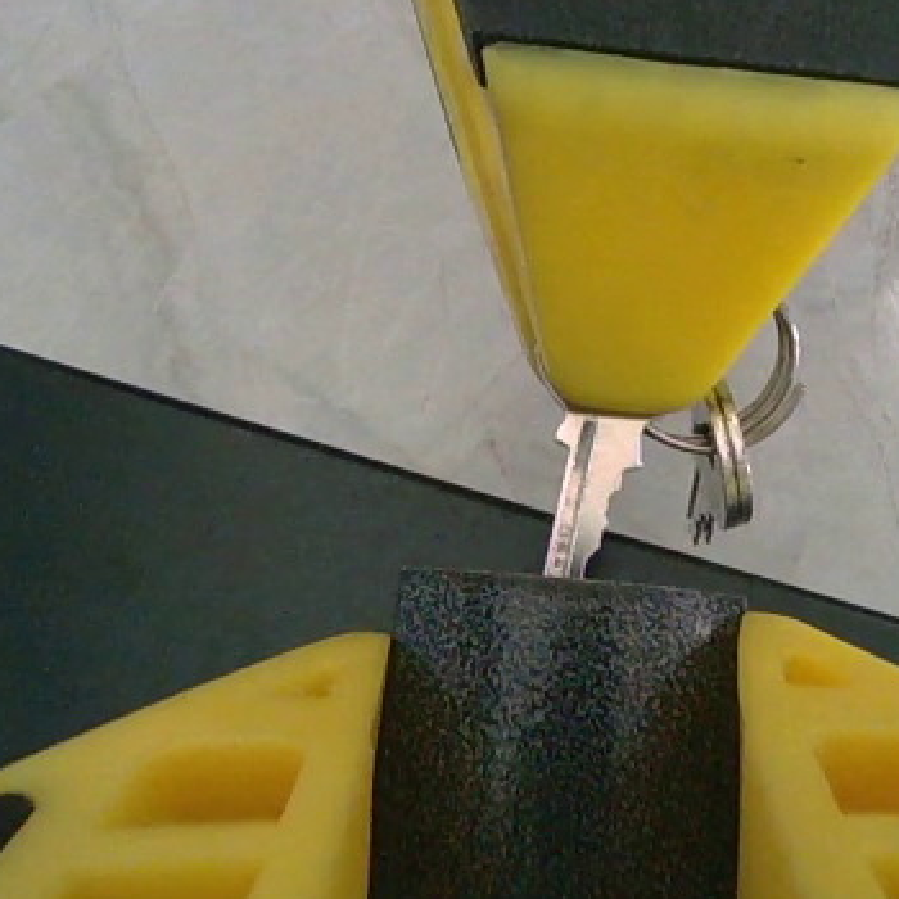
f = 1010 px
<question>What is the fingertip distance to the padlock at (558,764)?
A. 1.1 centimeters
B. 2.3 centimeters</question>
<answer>A.</answer>
